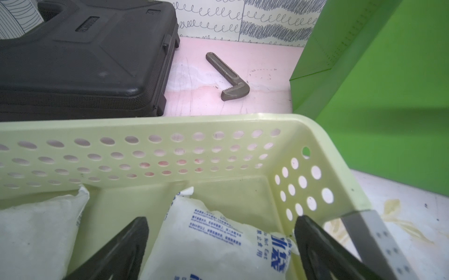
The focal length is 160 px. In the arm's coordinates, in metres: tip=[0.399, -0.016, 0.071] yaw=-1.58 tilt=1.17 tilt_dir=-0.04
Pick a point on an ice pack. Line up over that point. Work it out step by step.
Ice pack: at (213, 242)
Going straight down, the gripper lands at: (220, 231)
Error right in the image ≈ -0.005 m
Error up in the image ≈ -0.005 m
Image right, in the arm's axes = (cos(yaw), sin(yaw)) = (cos(-1.58), sin(-1.58)) = (-0.009, -1.000)
Image up, in the arm's axes = (-sin(yaw), cos(yaw)) = (1.000, -0.009)
Move = error right × image right + error up × image up = -0.005 × (-0.009, -1.000) + (-0.005) × (1.000, -0.009) = (-0.005, 0.005) m
Target = tip + move = (0.399, -0.016) + (-0.005, 0.005) = (0.394, -0.011) m
Length of the move = √((-0.005)² + 0.005²) = 0.007 m
Lined up before the move (within 0.02 m)? 0.007 < 0.02, so yes
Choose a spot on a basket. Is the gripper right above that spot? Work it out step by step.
Basket: at (170, 126)
Going straight down, the gripper lands at: (220, 231)
Error right in the image ≈ -0.036 m
Error up in the image ≈ 0.051 m
Image right, in the arm's axes = (cos(yaw), sin(yaw)) = (cos(-1.58), sin(-1.58)) = (-0.009, -1.000)
Image up, in the arm's axes = (-sin(yaw), cos(yaw)) = (1.000, -0.009)
Move = error right × image right + error up × image up = -0.036 × (-0.009, -1.000) + 0.051 × (1.000, -0.009) = (0.051, 0.036) m
Target = tip + move = (0.399, -0.016) + (0.051, 0.036) = (0.450, 0.020) m
Length of the move = √(0.051² + 0.036²) = 0.062 m
Lined up (within 0.02 m)? 0.062 ≥ 0.02, so no
